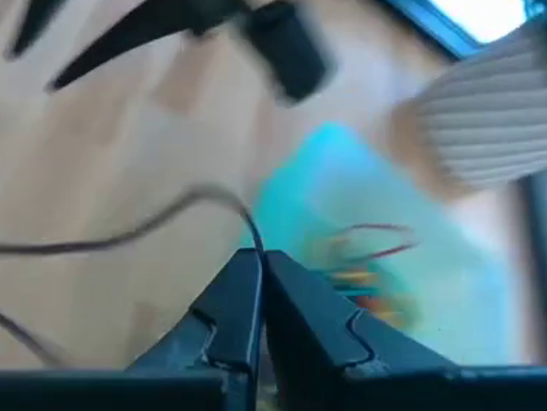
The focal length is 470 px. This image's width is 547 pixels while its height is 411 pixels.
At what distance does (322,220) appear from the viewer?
0.359 metres

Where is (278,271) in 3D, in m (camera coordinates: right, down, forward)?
(0.001, 0.013, 0.094)

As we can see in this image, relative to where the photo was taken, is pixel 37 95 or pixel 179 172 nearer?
pixel 37 95

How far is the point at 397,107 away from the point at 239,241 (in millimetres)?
263

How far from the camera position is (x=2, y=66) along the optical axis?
0.816ft

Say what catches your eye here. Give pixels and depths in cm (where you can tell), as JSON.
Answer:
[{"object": "green bin", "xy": [374, 249], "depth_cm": 37.5}, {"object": "thin dark rubber band", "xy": [77, 249]}]

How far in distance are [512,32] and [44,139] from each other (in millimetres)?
402

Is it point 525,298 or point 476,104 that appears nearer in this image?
point 476,104

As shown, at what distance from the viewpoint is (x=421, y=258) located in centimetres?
37.9

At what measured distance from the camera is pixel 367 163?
0.317 m

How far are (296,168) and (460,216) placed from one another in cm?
25.5

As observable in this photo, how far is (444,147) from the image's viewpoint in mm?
479

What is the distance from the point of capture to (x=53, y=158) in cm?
24.9

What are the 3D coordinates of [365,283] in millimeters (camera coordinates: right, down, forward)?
(65, 55, 346)

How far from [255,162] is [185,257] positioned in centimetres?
9.6

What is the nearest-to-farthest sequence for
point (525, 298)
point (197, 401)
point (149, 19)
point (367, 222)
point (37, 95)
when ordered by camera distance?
point (197, 401) → point (149, 19) → point (37, 95) → point (367, 222) → point (525, 298)

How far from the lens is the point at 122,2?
0.319 m

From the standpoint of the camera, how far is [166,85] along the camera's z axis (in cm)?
31.6
